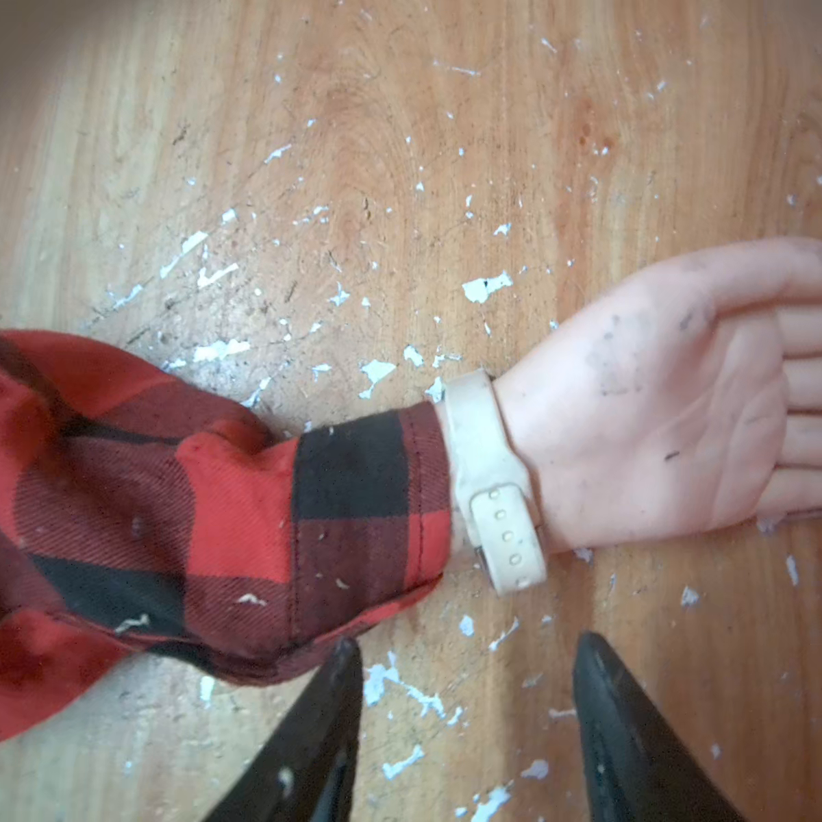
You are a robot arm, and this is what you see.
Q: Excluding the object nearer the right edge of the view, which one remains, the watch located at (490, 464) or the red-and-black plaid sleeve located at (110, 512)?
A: the red-and-black plaid sleeve
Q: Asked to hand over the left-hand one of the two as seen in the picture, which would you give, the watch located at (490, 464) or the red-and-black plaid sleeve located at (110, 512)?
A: the red-and-black plaid sleeve
